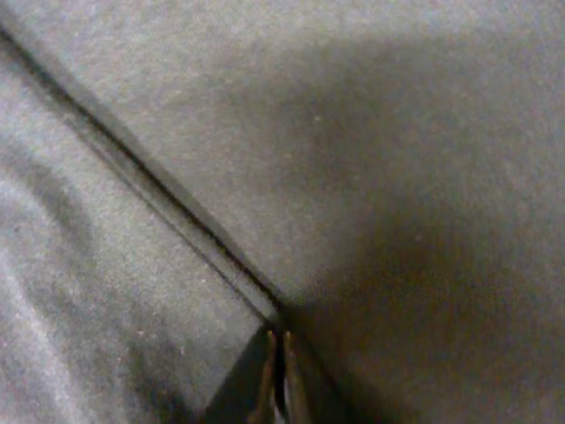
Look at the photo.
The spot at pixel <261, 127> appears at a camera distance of 0.088 metres.
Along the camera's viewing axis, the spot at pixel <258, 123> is 0.088 metres out.
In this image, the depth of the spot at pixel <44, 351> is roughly 0.102 metres.
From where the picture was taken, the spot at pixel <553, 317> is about 0.090 metres away.
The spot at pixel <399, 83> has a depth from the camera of 0.083 metres.
